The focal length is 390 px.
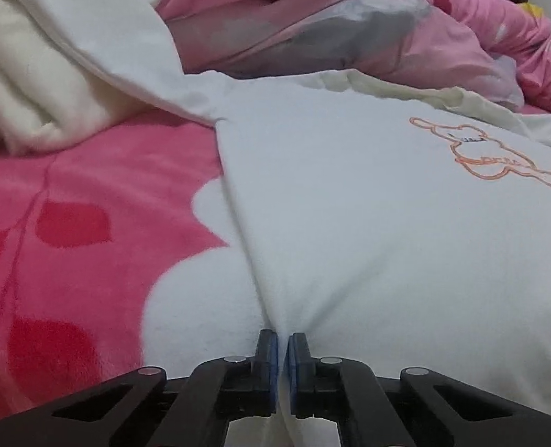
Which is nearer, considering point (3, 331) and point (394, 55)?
point (3, 331)

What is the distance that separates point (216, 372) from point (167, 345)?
60mm

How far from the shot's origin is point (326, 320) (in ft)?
0.529

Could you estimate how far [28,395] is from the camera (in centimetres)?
12.7

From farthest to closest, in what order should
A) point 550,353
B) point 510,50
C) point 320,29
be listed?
1. point 510,50
2. point 320,29
3. point 550,353

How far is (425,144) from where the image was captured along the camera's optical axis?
0.341 metres

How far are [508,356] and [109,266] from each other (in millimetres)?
198

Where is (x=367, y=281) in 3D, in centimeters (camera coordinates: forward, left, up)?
(17.7, -4.3, -2.7)

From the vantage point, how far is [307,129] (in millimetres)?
339

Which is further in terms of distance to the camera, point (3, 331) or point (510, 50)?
point (510, 50)

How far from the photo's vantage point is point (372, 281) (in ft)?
0.583

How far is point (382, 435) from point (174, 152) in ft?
0.817

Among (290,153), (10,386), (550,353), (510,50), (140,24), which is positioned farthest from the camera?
(510,50)

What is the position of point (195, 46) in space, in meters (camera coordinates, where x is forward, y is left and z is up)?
(0.492, 0.111, 0.247)

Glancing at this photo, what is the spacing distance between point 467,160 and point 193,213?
0.248 m

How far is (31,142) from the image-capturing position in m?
0.249

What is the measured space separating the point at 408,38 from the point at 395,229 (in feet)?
1.501

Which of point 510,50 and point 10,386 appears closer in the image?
point 10,386

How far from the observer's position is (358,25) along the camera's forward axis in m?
0.524

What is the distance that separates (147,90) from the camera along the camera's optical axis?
320 mm

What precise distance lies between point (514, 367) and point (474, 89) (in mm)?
534

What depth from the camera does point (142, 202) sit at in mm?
212

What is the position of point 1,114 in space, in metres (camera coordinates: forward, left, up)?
(0.240, 0.213, 0.088)
